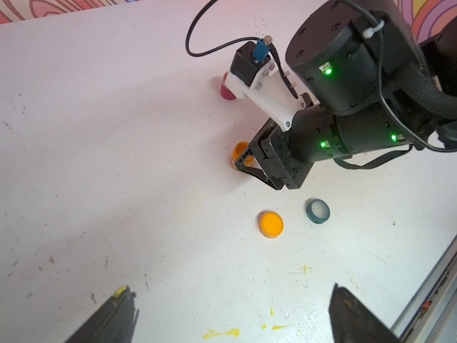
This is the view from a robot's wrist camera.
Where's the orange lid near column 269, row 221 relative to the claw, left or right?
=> right
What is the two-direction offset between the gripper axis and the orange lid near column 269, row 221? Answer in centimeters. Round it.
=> right 6 centimeters / down 13 centimeters
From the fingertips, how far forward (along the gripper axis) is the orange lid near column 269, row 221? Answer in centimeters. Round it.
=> roughly 20 centimeters
